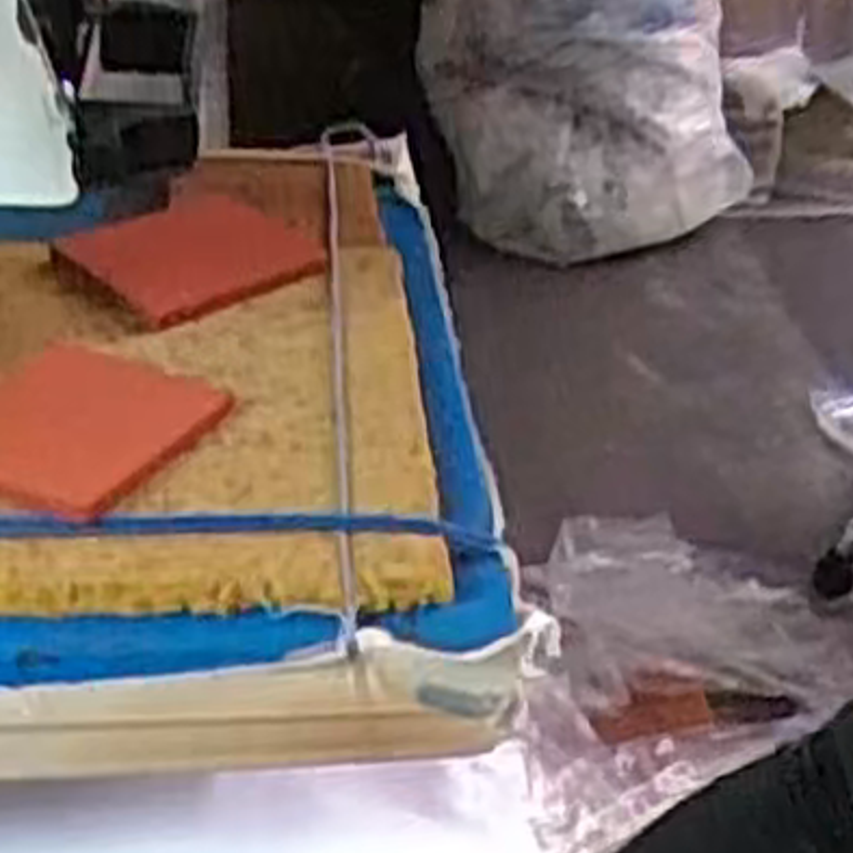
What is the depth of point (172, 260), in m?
0.662
